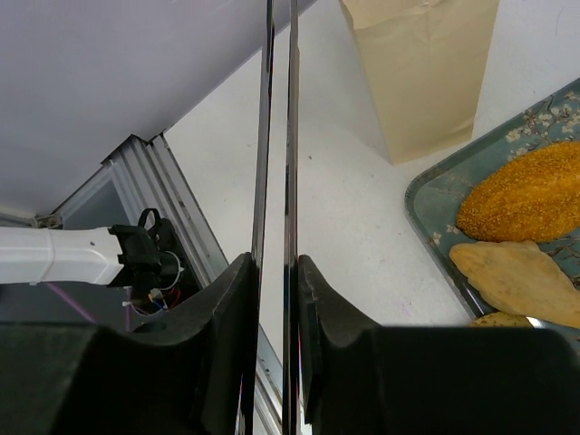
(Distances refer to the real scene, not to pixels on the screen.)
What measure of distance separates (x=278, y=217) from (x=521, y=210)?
1.077 ft

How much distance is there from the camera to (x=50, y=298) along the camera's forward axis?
0.724 meters

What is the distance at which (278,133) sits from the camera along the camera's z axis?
1.984 feet

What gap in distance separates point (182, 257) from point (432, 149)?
43.9 centimetres

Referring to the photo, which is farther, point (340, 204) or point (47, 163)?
point (47, 163)

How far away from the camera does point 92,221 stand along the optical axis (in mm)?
733

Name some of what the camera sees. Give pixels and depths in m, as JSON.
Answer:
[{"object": "orange loaf", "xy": [530, 190], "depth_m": 0.385}, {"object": "pale tan slice", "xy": [517, 276], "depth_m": 0.379}]

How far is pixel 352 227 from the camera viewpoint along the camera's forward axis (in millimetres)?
520

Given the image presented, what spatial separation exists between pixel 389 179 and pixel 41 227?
2.378 feet

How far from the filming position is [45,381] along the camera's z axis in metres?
0.031

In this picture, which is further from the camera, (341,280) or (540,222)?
(341,280)

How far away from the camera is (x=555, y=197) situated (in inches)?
14.69

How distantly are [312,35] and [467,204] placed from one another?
40.5 centimetres

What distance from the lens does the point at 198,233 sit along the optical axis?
2.063ft

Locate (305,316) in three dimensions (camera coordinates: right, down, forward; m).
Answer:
(0.004, 0.023, 0.087)

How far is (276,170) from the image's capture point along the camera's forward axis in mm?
589

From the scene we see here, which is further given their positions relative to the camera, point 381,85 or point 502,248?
point 502,248

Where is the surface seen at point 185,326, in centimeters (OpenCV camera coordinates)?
(-2.2, 2.2, 7.5)
